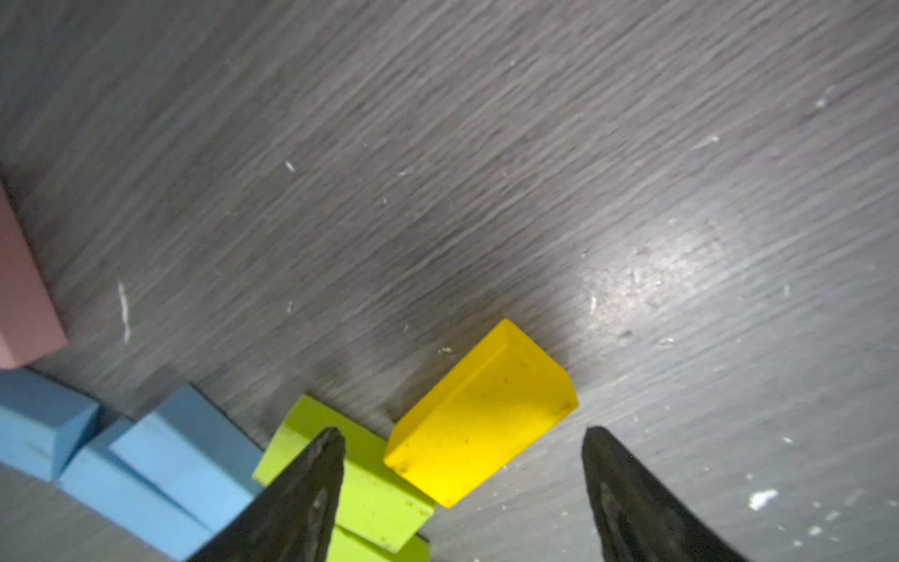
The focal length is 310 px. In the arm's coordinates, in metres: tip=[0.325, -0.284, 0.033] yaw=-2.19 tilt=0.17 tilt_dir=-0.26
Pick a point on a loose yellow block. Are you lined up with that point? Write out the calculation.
Loose yellow block: pixel (482, 414)
Going straight down, the gripper lands at: (458, 443)
Gap right in the image ≈ 0.007 m
Gap up in the image ≈ 0.011 m
Image right, in the arm's axes = (cos(yaw), sin(yaw)) = (cos(-2.19), sin(-2.19)) = (-0.580, -0.814)
Image up, in the arm's axes = (-sin(yaw), cos(yaw)) = (0.814, -0.580)
Move = gap right * image right + gap up * image up = 0.007 * (-0.580, -0.814) + 0.011 * (0.814, -0.580) = (0.005, -0.012) m
Target = tip + move = (0.325, -0.284) + (0.005, -0.012) = (0.330, -0.296) m
Distance to move = sqrt(0.005^2 + (-0.012)^2) = 0.013 m
Lined up (within 0.02 m)? 0.013 < 0.02, so yes
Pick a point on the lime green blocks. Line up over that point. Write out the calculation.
Lime green blocks: pixel (350, 466)
Going straight down, the gripper lands at: (458, 443)
Gap right in the image ≈ -0.036 m
Gap up in the image ≈ -0.012 m
Image right, in the arm's axes = (cos(yaw), sin(yaw)) = (cos(-2.19), sin(-2.19)) = (-0.580, -0.814)
Image up, in the arm's axes = (-sin(yaw), cos(yaw)) = (0.814, -0.580)
Move = gap right * image right + gap up * image up = -0.036 * (-0.580, -0.814) + (-0.012) * (0.814, -0.580) = (0.011, 0.036) m
Target = tip + move = (0.325, -0.284) + (0.011, 0.036) = (0.336, -0.248) m
Distance to move = sqrt(0.011^2 + 0.036^2) = 0.038 m
Lined up before moving (within 0.02 m)? 0.038 >= 0.02, so no
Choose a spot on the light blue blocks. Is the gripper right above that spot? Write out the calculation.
Light blue blocks: pixel (180, 453)
Going straight down, the gripper lands at: (458, 443)
Gap right in the image ≈ -0.096 m
Gap up in the image ≈ -0.010 m
Image right, in the arm's axes = (cos(yaw), sin(yaw)) = (cos(-2.19), sin(-2.19)) = (-0.580, -0.814)
Image up, in the arm's axes = (-sin(yaw), cos(yaw)) = (0.814, -0.580)
Move = gap right * image right + gap up * image up = -0.096 * (-0.580, -0.814) + (-0.010) * (0.814, -0.580) = (0.048, 0.084) m
Target = tip + move = (0.325, -0.284) + (0.048, 0.084) = (0.373, -0.200) m
Distance to move = sqrt(0.048^2 + 0.084^2) = 0.097 m
Lined up (within 0.02 m)? 0.097 >= 0.02, so no
